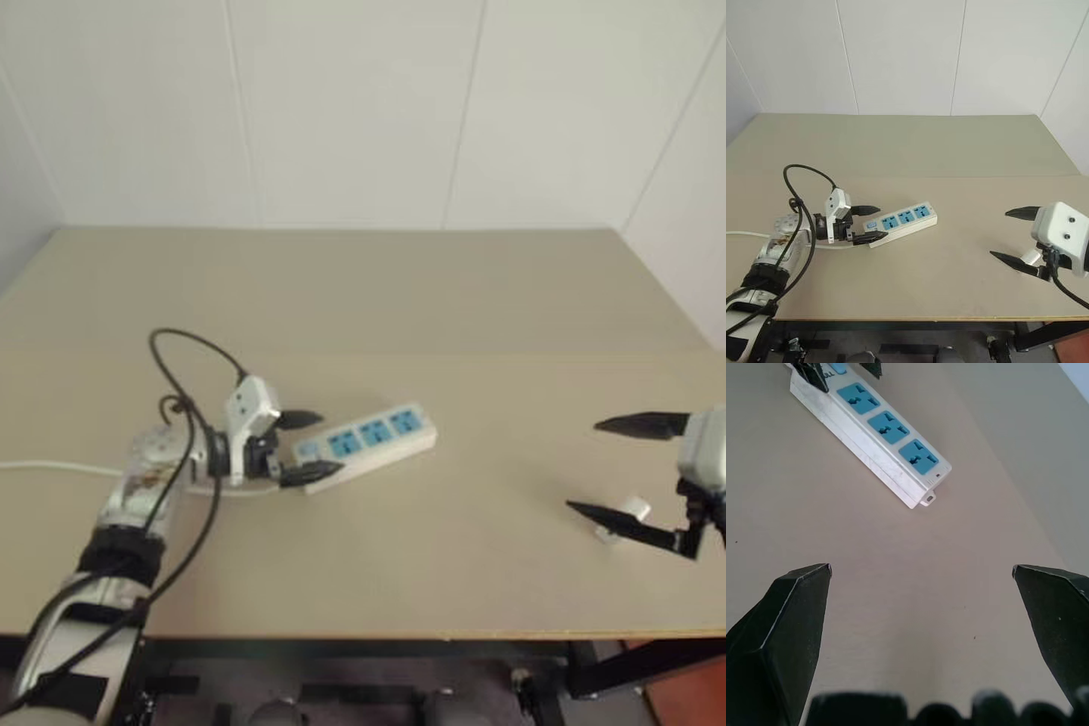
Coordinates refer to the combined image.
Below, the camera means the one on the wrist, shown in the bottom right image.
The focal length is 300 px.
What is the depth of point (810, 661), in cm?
8.2
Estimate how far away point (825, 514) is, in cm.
26.3
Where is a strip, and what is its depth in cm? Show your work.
Position in the image: (877, 426)
Opposite edges: (850, 449), (891, 407)
Size in pixels = sqrt((891 - 850)^2 + (449 - 407)^2) = 59 px
Physical size: about 5.9 cm
Depth = focal length * physical size / size in pixels = 300 * 5.9 / 59 = 30.0 cm
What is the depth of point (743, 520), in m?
0.23
